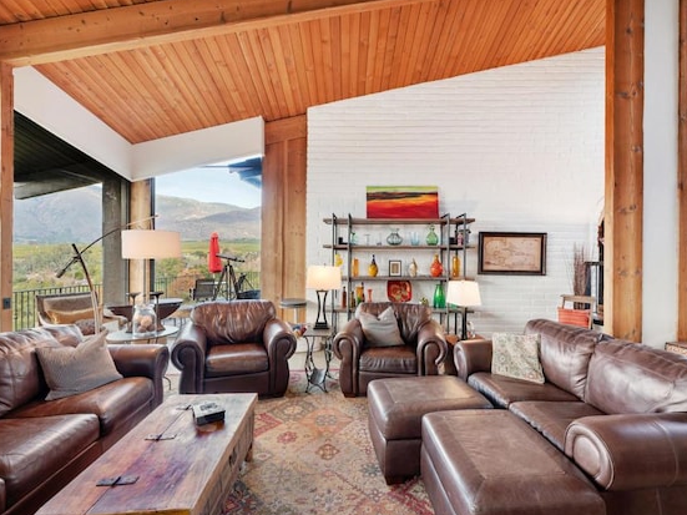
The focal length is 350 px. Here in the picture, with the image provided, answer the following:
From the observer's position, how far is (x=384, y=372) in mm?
3066

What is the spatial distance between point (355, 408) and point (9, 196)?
3.31 meters

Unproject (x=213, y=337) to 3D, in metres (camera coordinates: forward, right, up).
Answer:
(3.46, -1.25, -0.78)

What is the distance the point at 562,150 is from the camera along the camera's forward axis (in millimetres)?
4559

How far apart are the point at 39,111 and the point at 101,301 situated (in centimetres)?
215

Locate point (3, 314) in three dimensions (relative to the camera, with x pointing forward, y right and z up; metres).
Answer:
(2.93, -2.69, -0.46)

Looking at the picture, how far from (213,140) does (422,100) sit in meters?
2.88

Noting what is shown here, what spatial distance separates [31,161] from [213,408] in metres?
3.53

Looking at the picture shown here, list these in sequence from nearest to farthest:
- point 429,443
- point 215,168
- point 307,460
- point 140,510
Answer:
point 140,510
point 429,443
point 307,460
point 215,168

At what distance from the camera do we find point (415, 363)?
3036 mm

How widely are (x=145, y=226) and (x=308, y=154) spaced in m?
2.47

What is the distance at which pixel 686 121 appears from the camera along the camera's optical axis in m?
2.38

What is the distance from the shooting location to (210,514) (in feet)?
4.53

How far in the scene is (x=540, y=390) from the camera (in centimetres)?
219

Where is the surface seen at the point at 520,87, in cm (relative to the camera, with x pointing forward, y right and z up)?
(457, 242, 231)

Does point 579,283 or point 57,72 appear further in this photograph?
point 579,283

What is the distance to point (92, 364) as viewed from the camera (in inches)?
93.2

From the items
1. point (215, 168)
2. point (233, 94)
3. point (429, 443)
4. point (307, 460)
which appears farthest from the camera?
point (215, 168)

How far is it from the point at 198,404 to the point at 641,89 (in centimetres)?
366

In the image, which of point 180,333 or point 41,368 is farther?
point 180,333

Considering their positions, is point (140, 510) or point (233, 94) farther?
point (233, 94)

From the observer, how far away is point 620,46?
245 cm

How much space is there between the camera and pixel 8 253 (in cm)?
296
